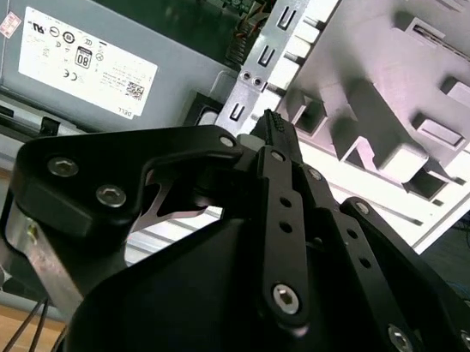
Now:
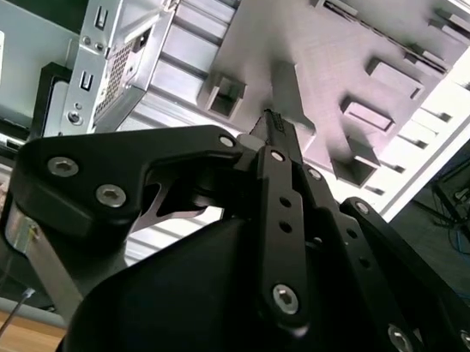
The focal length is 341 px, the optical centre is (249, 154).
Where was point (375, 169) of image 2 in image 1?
[446, 183]
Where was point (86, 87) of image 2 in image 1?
[234, 118]
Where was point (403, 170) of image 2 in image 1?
[464, 182]
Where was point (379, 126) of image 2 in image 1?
[449, 141]
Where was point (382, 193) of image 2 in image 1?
[441, 204]
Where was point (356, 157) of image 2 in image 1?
[429, 171]
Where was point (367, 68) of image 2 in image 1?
[442, 86]
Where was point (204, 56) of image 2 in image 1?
[285, 74]
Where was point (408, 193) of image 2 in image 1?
[467, 205]
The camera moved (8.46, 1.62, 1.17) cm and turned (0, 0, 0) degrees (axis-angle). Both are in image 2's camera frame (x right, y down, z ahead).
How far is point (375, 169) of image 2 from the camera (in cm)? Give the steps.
Match in image 1: (446, 183)
Lens distortion: small
With the camera's turn undone = (446, 183) rotated by (0, 0, 0) degrees = (446, 183)
Parallax in x = 446 − 375 = 71 px
Pixels from centre = 446 − 249 = 197 px
Depth = (focal length × move right − pixels from centre × move ahead) / parallax = (341 × 8.46 − 197 × 1.17) / 71 = (2884.86 − 230.49) / 71 = 2654.37 / 71 = 37.4 cm
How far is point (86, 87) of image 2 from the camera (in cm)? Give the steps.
Match in image 1: (234, 118)
Lens distortion: small
With the camera's turn undone = (234, 118) rotated by (0, 0, 0) degrees = (234, 118)
Parallax in x = 234 − 86 = 148 px
Pixels from centre = 234 − 249 = -15 px
Depth = (focal length × move right − pixels from centre × move ahead) / parallax = (341 × 8.46 − (-15) × 1.17) / 148 = (2884.86 − (-17.55)) / 148 = 2902.41 / 148 = 19.6 cm
